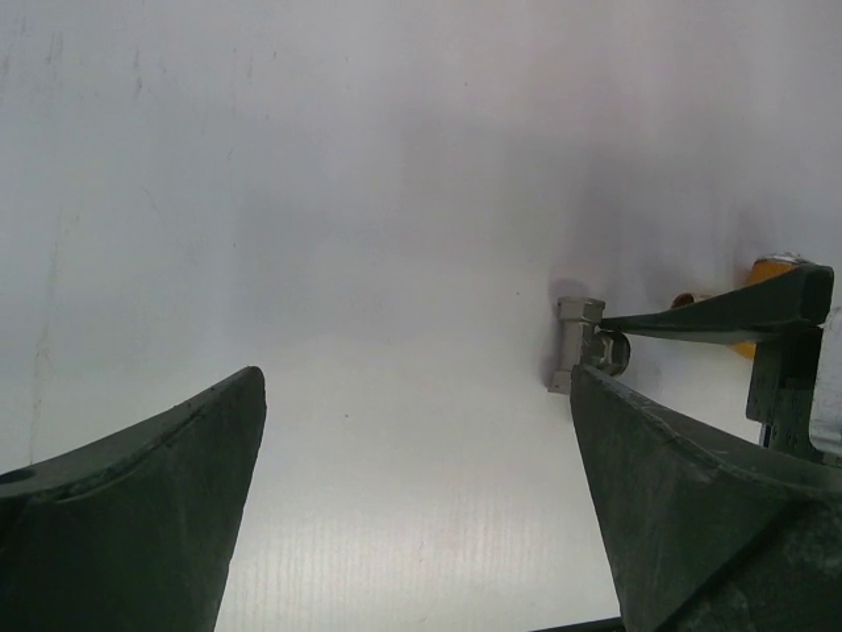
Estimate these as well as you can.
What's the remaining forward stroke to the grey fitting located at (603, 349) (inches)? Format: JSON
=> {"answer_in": 3}
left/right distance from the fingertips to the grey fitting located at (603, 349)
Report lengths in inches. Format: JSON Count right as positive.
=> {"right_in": 4}
